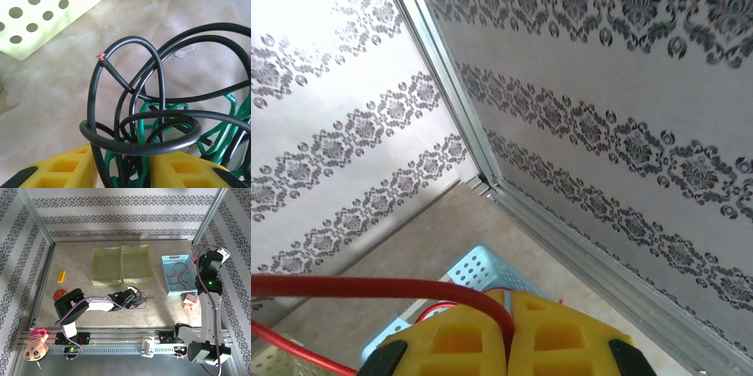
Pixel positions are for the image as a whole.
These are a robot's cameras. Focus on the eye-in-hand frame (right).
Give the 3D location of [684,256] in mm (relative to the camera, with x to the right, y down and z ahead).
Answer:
(208, 74, 348)

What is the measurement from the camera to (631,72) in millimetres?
247

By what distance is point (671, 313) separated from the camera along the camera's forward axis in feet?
1.38

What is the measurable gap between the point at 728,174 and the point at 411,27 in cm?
44.5

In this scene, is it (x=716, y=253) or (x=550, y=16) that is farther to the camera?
(x=716, y=253)

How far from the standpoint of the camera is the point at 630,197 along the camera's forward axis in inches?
14.16

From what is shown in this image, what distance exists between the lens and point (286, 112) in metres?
0.43

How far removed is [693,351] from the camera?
38.0cm

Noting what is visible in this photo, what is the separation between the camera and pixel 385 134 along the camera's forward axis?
0.53 metres

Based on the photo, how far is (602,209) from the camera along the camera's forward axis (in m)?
0.43

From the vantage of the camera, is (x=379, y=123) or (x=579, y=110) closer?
(x=579, y=110)

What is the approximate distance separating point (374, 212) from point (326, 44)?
0.29m

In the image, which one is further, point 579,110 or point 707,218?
point 579,110

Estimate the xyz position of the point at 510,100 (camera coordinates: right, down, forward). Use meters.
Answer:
(0.011, -0.129, 0.439)

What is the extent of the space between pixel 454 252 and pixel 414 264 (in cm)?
7.5

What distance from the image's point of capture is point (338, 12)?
1.345 feet

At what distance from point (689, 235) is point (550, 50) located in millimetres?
238
